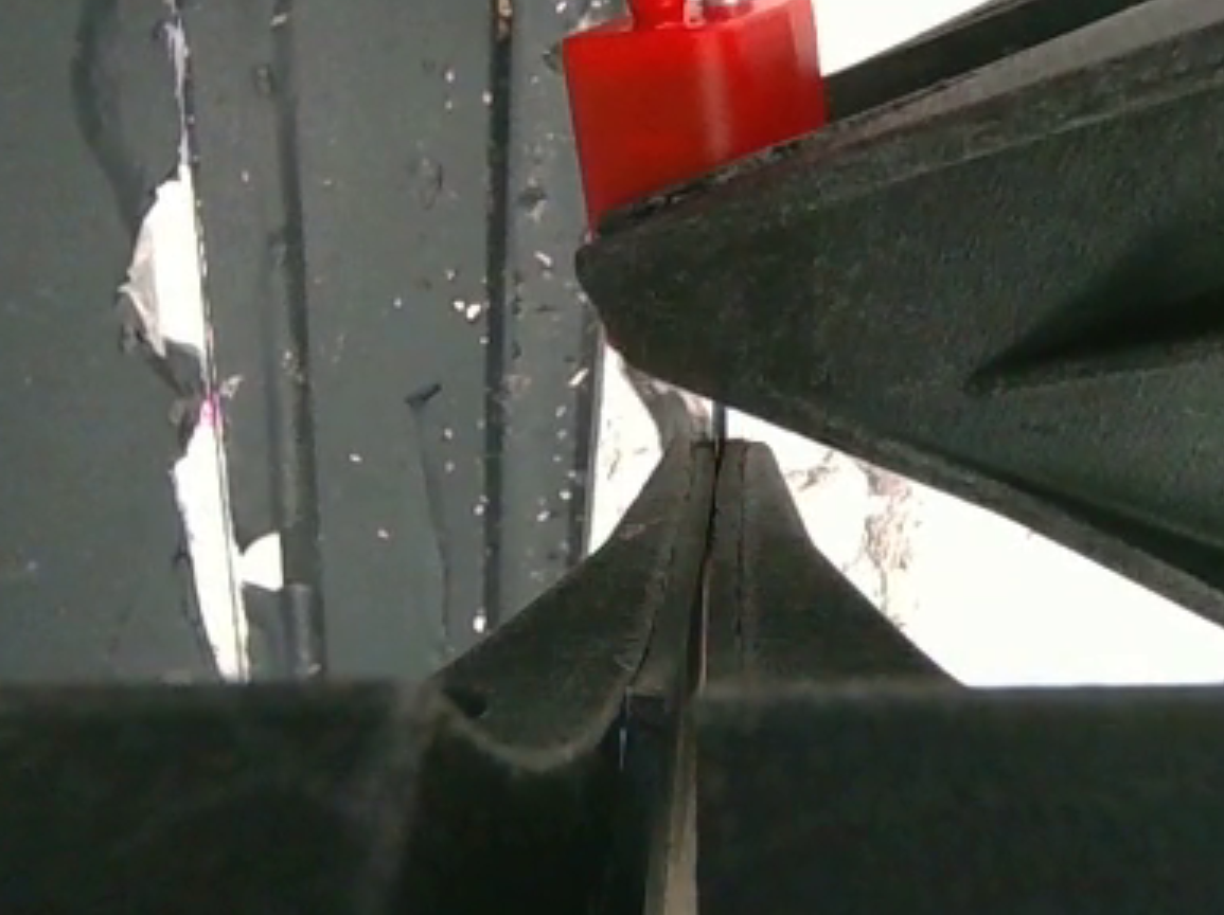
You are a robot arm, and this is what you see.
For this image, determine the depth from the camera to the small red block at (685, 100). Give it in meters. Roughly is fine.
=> The camera is separated from the small red block at (685, 100) by 0.11 meters.
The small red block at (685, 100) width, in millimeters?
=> The real-world width of the small red block at (685, 100) is close to 13 millimeters.
